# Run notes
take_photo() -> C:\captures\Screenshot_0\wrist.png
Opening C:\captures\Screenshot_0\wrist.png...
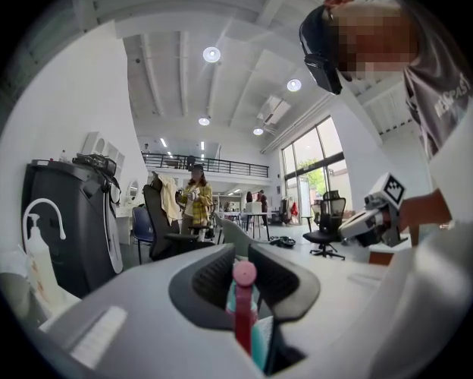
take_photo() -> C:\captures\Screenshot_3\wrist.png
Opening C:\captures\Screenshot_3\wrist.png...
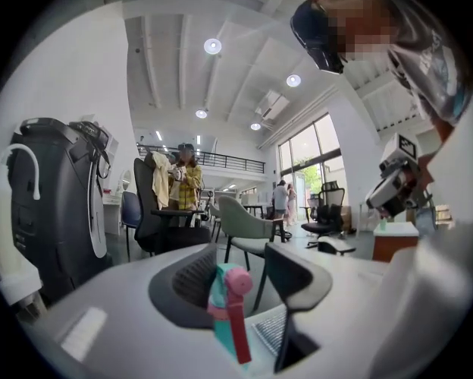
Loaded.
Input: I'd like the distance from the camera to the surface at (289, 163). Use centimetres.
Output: The depth is 544 cm.
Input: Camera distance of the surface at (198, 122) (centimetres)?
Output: Somewhere near 575 cm.
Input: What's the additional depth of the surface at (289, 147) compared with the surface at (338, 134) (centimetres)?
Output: by 262 cm
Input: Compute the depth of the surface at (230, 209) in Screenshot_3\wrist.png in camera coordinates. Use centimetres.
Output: It's about 71 cm away.
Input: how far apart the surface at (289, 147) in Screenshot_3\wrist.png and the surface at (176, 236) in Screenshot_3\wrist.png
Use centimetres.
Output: Somewhere around 617 cm.
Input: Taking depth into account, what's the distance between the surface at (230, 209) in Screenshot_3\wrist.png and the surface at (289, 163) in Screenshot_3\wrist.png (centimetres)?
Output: My estimate is 569 cm.
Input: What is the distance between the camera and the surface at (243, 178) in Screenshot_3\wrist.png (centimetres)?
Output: I'd estimate 628 cm.
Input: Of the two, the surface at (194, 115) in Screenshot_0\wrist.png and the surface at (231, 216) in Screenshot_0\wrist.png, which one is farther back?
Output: The surface at (194, 115) in Screenshot_0\wrist.png is further away.
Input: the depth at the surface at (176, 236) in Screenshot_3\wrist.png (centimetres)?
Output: It's roughly 74 cm from the lens.
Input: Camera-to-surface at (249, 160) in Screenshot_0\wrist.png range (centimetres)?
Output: Roughly 665 cm from the viewpoint.
